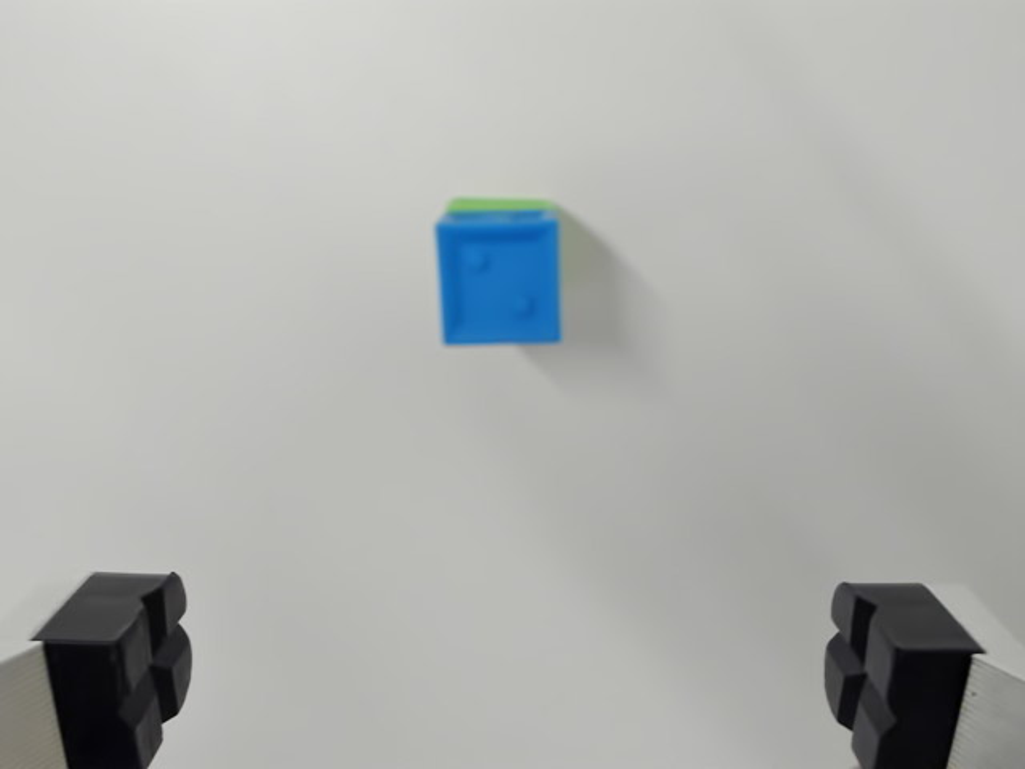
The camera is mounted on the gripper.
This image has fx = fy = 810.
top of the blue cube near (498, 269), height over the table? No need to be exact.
0.10 meters
